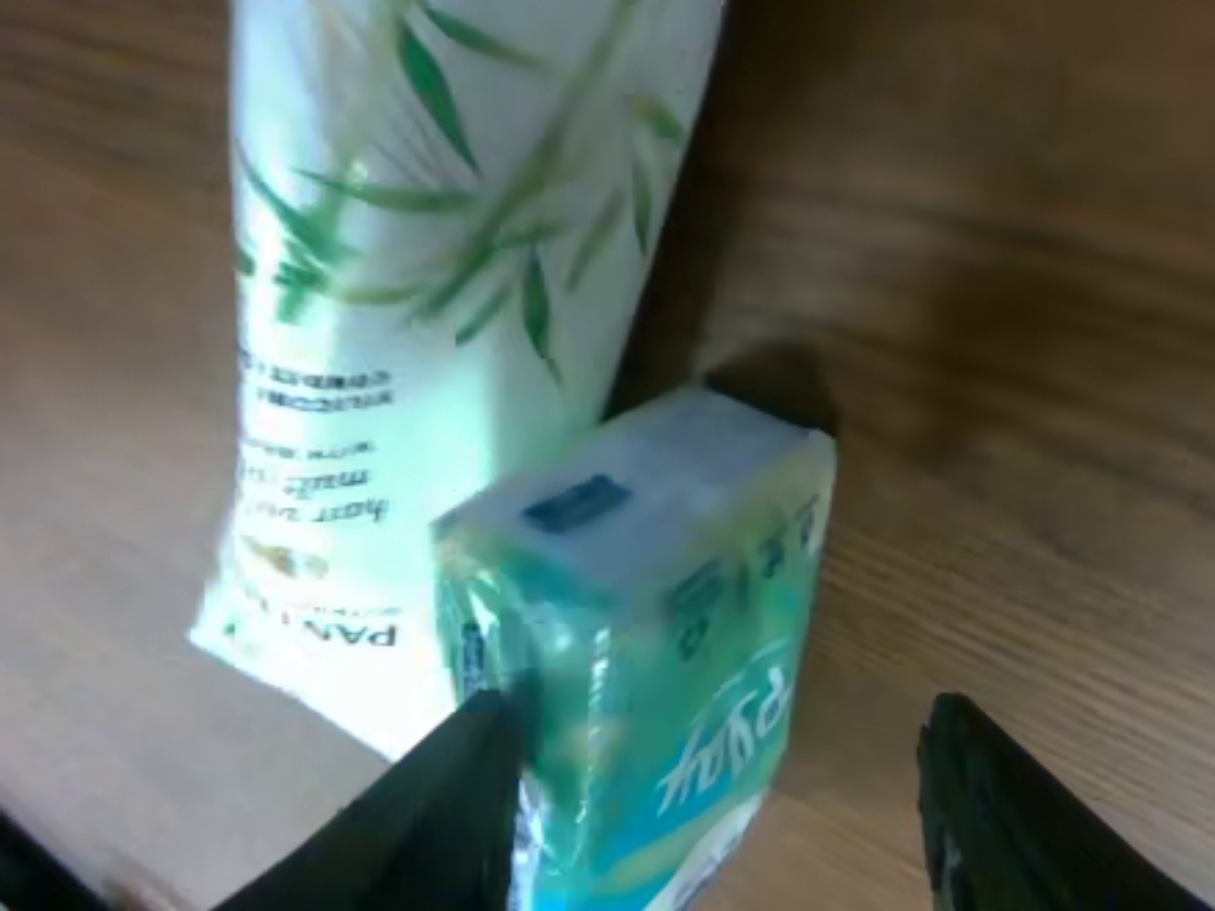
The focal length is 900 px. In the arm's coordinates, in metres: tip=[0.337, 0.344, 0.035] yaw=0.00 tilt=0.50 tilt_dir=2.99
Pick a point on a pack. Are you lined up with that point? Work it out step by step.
Pack: pixel (653, 647)
Where the gripper would land: (749, 692)
Error right in the picture ≈ -0.004 m
Error up in the picture ≈ 0.013 m
Picture right, in the arm's axes = (cos(yaw), sin(yaw)) = (cos(0.00), sin(0.00)) = (1.000, 0.000)
Picture up, in the arm's axes = (-sin(yaw), cos(yaw)) = (0.000, 1.000)
Move = error right × picture right + error up × picture up = -0.004 × (1.000, 0.000) + 0.013 × (0.000, 1.000) = (-0.004, 0.013) m
Target = tip + move = (0.337, 0.344) + (-0.004, 0.013) = (0.333, 0.357) m
Distance to move = √((-0.004)² + 0.013²) = 0.014 m
Lined up (within 0.02 m)? 0.014 < 0.02, so yes
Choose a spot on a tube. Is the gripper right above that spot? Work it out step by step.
Tube: pixel (432, 280)
Where the gripper would land: (749, 692)
Error right in the picture ≈ -0.036 m
Error up in the picture ≈ 0.045 m
Picture right, in the arm's axes = (cos(yaw), sin(yaw)) = (cos(0.00), sin(0.00)) = (1.000, 0.000)
Picture up, in the arm's axes = (-sin(yaw), cos(yaw)) = (0.000, 1.000)
Move = error right × picture right + error up × picture up = -0.036 × (1.000, 0.000) + 0.045 × (0.000, 1.000) = (-0.036, 0.045) m
Target = tip + move = (0.337, 0.344) + (-0.036, 0.045) = (0.301, 0.389) m
Distance to move = √((-0.036)² + 0.045²) = 0.058 m
Lined up (within 0.02 m)? 0.058 ≥ 0.02, so no
